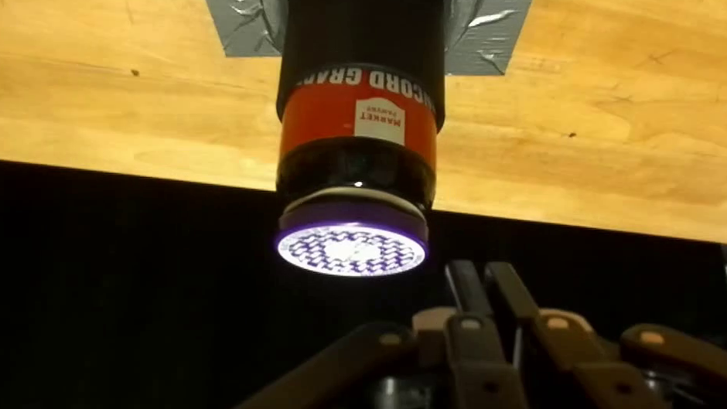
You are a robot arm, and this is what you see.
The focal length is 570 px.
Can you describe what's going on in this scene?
A dark jar with a red-orange label and a purple-rimmed lid sticks out past the edge of a light wooden surface, with silvery tape on either side of it. The lid has a bright white face with a purple pattern, and dark gripper fingers reach in from the bottom right against a black background.
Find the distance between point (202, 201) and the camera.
714 mm
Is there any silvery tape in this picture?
Yes, there is silvery tape on the wood near the top of the picture.
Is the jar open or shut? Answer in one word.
Shut
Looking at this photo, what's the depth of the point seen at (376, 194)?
219 mm
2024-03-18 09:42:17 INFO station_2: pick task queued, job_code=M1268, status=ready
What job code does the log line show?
M1268
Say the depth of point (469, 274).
158 mm
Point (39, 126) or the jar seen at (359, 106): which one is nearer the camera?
The jar seen at (359, 106)
